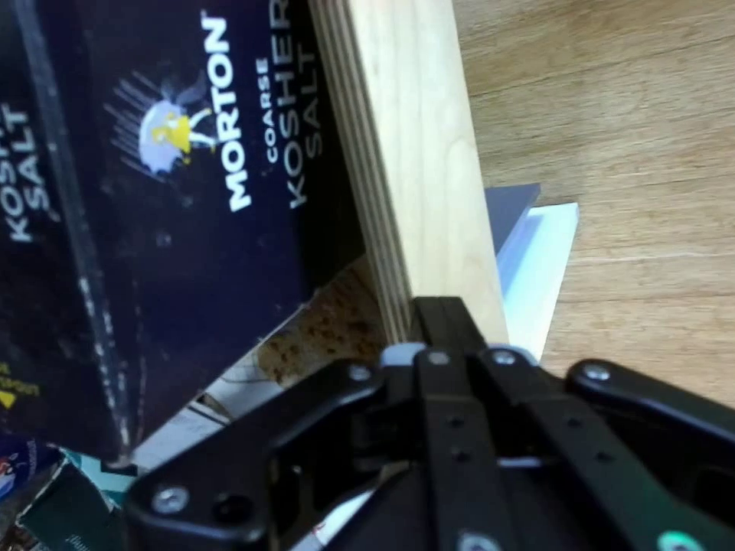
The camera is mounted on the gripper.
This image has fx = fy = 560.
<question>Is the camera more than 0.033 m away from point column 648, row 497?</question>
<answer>Yes.</answer>
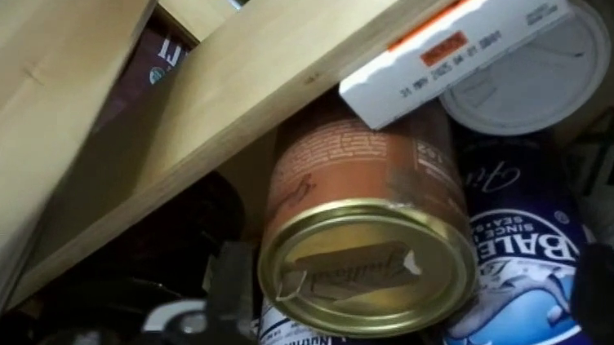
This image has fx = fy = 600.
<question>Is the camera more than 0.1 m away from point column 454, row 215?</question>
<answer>Yes.</answer>
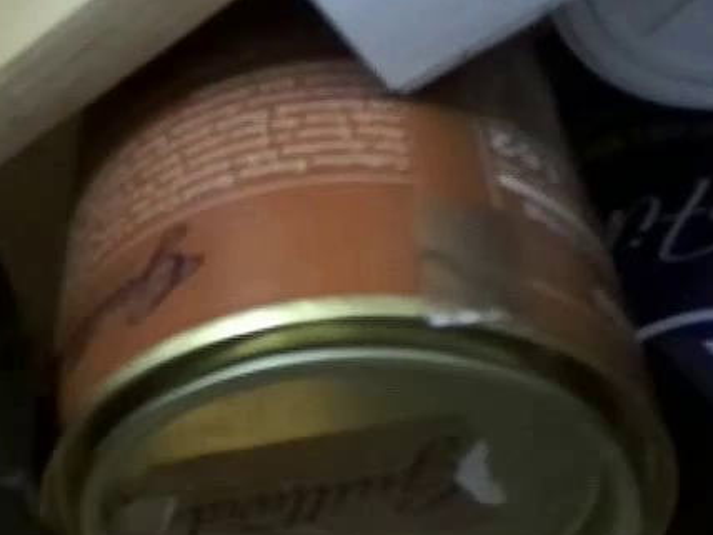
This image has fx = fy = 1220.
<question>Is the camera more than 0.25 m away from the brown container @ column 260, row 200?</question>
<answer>No.</answer>
